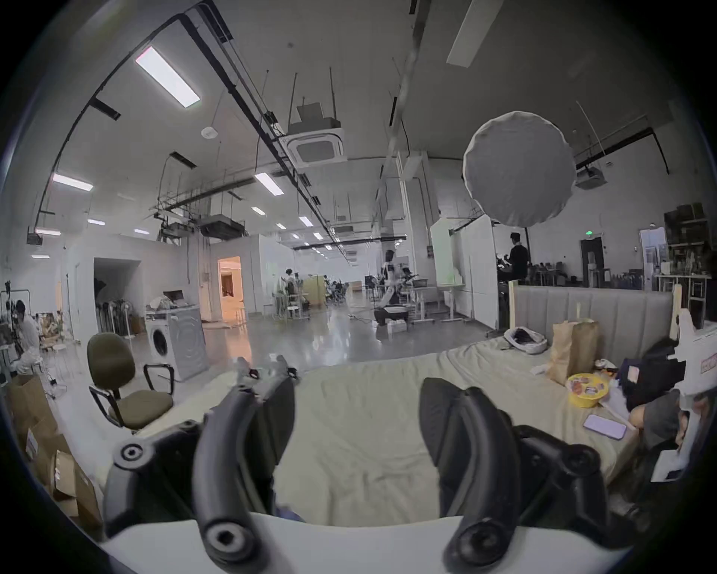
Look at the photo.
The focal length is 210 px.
Weighing the surface at (x=303, y=377) against the surface at (x=177, y=312) for camera distance, the nearer is the surface at (x=303, y=377).
The distance between the camera and the surface at (x=321, y=137) comes out to 9.0 ft.
In camera coordinates, the surface at (x=188, y=336) has a depth of 6.4 ft.
Depth comparison of the surface at (x=210, y=337) and the surface at (x=489, y=222): the farther is the surface at (x=210, y=337).
The z-distance from the camera to the surface at (x=180, y=339) is 5.9 ft.
